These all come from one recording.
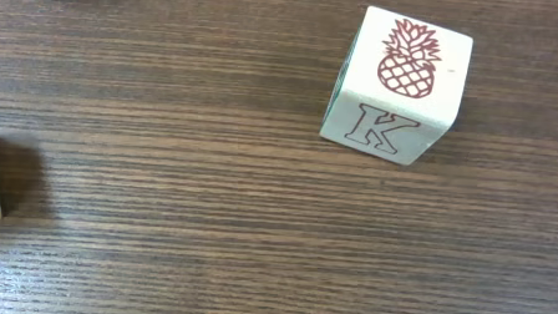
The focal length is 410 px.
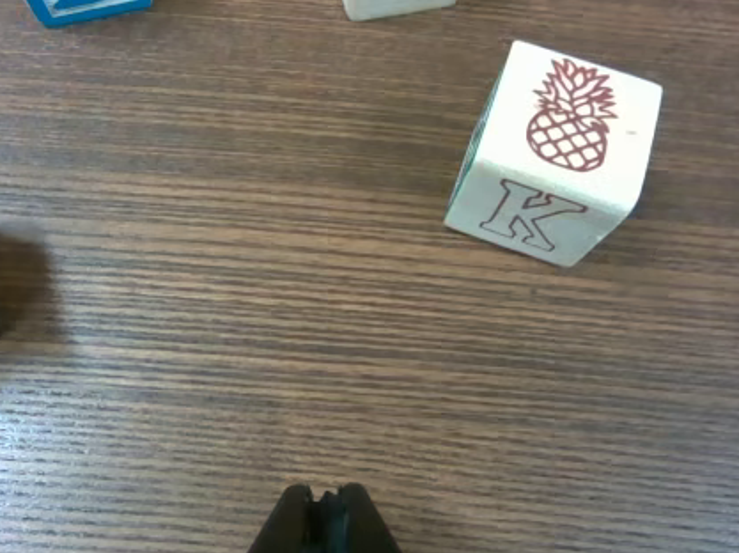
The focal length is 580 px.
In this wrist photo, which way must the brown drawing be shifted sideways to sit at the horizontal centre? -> left
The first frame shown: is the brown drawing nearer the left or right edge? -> right
